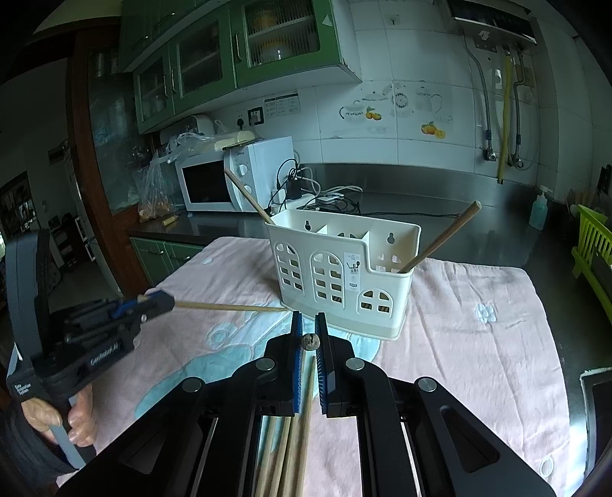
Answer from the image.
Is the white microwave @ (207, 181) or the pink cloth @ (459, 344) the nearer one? Closer: the pink cloth
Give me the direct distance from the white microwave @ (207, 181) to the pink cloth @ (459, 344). Estimated: 36.3 inches.
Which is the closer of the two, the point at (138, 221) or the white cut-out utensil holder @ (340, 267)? Looks like the white cut-out utensil holder @ (340, 267).
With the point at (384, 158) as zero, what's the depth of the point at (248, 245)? My estimate is -11.2 inches.
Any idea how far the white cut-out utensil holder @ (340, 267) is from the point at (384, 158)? It comes to 30.6 inches.
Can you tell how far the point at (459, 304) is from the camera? Around 12.5 inches.
